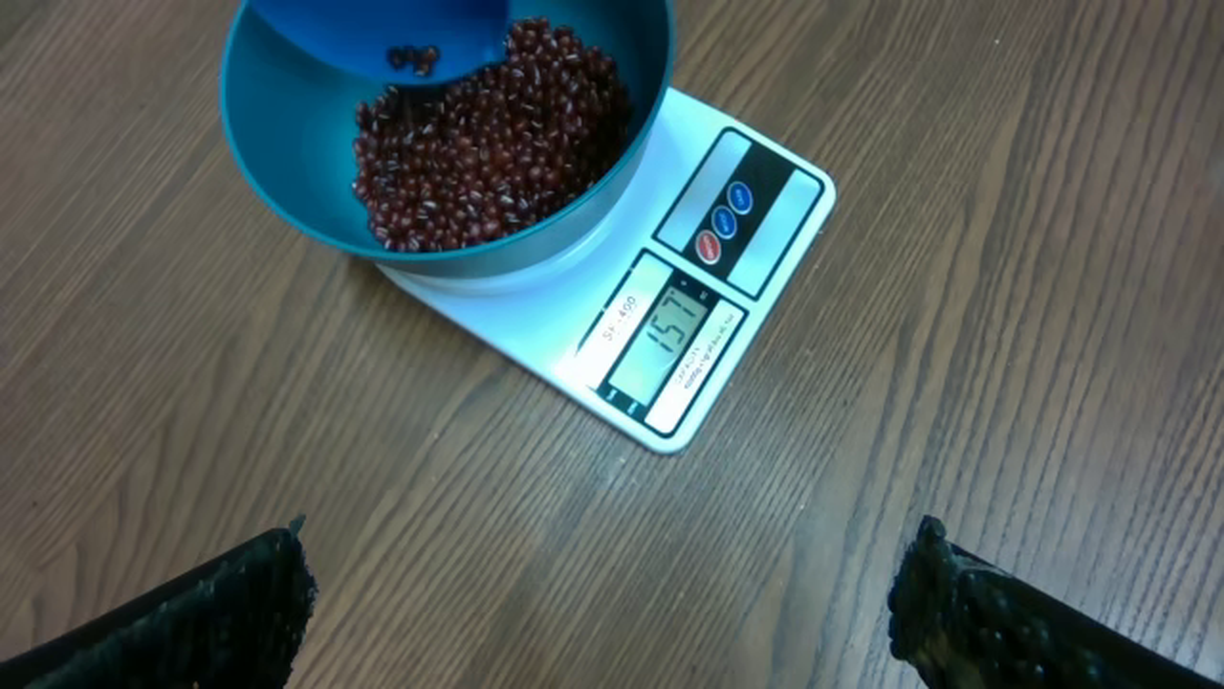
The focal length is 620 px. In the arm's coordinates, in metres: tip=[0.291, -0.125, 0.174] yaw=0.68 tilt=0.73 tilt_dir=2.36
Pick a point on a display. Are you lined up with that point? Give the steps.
Display: pixel (674, 322)
Spot straight below the gripper: (653, 537)
Error right in the image ≈ 0.010 m
Error up in the image ≈ 0.092 m
Image right, in the arm's axes = (cos(yaw), sin(yaw)) = (cos(0.68), sin(0.68)) = (0.778, 0.629)
Image up, in the arm's axes = (-sin(yaw), cos(yaw)) = (-0.629, 0.778)
Move = error right × image right + error up × image up = 0.010 × (0.778, 0.629) + 0.092 × (-0.629, 0.778) = (-0.050, 0.078) m
Target = tip + move = (0.291, -0.125) + (-0.050, 0.078) = (0.241, -0.047) m
Length of the move = √((-0.050)² + 0.078²) = 0.093 m
Lined up (within 0.02 m)? 0.093 ≥ 0.02, so no
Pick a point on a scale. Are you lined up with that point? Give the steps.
Scale: pixel (626, 318)
Spot straight below the gripper: (653, 537)
Error right in the image ≈ -0.011 m
Error up in the image ≈ 0.093 m
Image right, in the arm's axes = (cos(yaw), sin(yaw)) = (cos(0.68), sin(0.68)) = (0.778, 0.629)
Image up, in the arm's axes = (-sin(yaw), cos(yaw)) = (-0.629, 0.778)
Move = error right × image right + error up × image up = -0.011 × (0.778, 0.629) + 0.093 × (-0.629, 0.778) = (-0.067, 0.065) m
Target = tip + move = (0.291, -0.125) + (-0.067, 0.065) = (0.224, -0.060) m
Length of the move = √((-0.067)² + 0.065²) = 0.093 m
Lined up (within 0.02 m)? 0.093 ≥ 0.02, so no
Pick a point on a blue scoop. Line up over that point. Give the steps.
Blue scoop: pixel (350, 31)
Spot straight below the gripper: (653, 537)
Error right in the image ≈ -0.127 m
Error up in the image ≈ 0.212 m
Image right, in the arm's axes = (cos(yaw), sin(yaw)) = (cos(0.68), sin(0.68)) = (0.778, 0.629)
Image up, in the arm's axes = (-sin(yaw), cos(yaw)) = (-0.629, 0.778)
Move = error right × image right + error up × image up = -0.127 × (0.778, 0.629) + 0.212 × (-0.629, 0.778) = (-0.232, 0.085) m
Target = tip + move = (0.291, -0.125) + (-0.232, 0.085) = (0.059, -0.040) m
Length of the move = √((-0.232)² + 0.085²) = 0.247 m
Lined up before moving (within 0.02 m)? 0.247 ≥ 0.02, so no
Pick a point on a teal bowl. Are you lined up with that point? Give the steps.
Teal bowl: pixel (291, 98)
Spot straight below the gripper: (653, 537)
Error right in the image ≈ -0.143 m
Error up in the image ≈ 0.173 m
Image right, in the arm's axes = (cos(yaw), sin(yaw)) = (cos(0.68), sin(0.68)) = (0.778, 0.629)
Image up, in the arm's axes = (-sin(yaw), cos(yaw)) = (-0.629, 0.778)
Move = error right × image right + error up × image up = -0.143 × (0.778, 0.629) + 0.173 × (-0.629, 0.778) = (-0.220, 0.045) m
Target = tip + move = (0.291, -0.125) + (-0.220, 0.045) = (0.071, -0.080) m
Length of the move = √((-0.220)² + 0.045²) = 0.225 m
Lined up (within 0.02 m)? 0.225 ≥ 0.02, so no
